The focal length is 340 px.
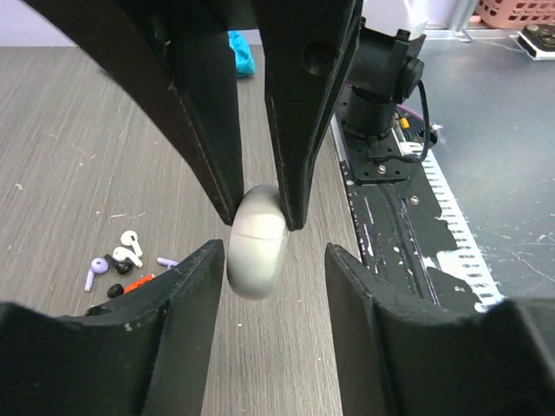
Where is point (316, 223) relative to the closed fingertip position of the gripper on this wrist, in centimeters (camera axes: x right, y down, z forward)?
(4.7, -0.1, 23.5)

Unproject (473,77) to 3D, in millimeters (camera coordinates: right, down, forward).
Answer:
(332, -222, 568)

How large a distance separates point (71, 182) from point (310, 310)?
1.056 ft

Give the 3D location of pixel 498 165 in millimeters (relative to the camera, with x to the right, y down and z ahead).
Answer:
(291, -58, 445)

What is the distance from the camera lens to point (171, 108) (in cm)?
9.1

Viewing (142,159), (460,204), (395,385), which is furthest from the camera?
(142,159)

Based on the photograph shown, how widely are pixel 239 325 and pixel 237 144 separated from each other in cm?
22.4

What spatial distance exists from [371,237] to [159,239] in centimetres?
23.1

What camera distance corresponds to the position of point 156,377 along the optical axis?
67 mm

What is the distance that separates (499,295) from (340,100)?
0.325 meters

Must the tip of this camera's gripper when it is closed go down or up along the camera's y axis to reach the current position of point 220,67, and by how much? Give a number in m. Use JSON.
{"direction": "up", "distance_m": 0.066}

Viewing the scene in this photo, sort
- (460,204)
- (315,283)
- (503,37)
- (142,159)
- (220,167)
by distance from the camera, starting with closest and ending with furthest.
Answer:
(220,167)
(315,283)
(460,204)
(142,159)
(503,37)

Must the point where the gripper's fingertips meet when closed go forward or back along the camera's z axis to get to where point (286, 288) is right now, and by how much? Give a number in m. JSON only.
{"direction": "forward", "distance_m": 0.187}

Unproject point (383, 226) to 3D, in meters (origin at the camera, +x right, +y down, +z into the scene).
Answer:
(0.120, 0.020, 0.383)

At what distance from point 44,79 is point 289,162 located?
0.604m

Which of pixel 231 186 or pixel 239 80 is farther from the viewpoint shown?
pixel 239 80

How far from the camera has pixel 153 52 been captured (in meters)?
0.076

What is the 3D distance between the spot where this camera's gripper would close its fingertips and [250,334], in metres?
0.188

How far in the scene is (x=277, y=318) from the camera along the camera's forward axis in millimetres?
318

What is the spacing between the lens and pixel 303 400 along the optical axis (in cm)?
27.8

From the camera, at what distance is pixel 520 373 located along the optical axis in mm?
35

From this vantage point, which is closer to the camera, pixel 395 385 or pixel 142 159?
pixel 395 385

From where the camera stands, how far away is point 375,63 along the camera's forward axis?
1.165 ft

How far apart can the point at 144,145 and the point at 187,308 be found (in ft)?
1.344

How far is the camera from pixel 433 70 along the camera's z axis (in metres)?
0.580

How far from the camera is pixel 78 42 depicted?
73 mm
